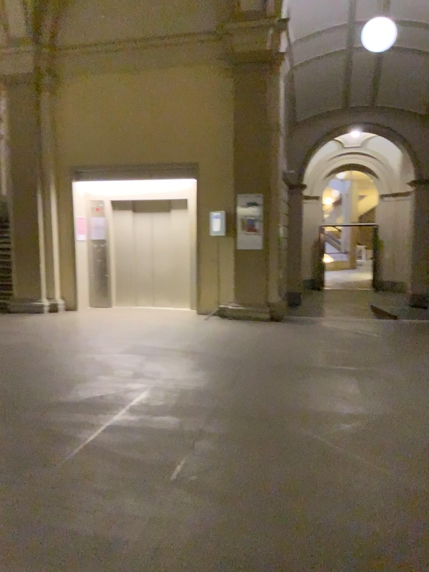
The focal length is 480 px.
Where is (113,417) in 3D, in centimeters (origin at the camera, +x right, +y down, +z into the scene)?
(-75, 104, 360)

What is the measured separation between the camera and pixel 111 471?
9.12 ft

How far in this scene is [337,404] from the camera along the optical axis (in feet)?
12.7

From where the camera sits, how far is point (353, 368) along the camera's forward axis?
192 inches

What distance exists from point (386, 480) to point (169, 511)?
1232 millimetres

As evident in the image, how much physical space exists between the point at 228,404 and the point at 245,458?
950mm

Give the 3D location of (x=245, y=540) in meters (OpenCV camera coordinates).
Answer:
(0.15, 1.19, 2.17)

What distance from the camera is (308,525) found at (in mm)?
2279

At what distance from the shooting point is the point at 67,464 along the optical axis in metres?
2.86

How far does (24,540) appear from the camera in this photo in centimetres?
217

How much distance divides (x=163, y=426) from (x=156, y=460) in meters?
0.52

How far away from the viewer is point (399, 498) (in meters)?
2.50

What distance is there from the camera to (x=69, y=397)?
4.03 meters

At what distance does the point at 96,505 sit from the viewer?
2.44 meters

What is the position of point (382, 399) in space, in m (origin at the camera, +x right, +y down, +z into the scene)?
(1.41, 1.01, 3.99)
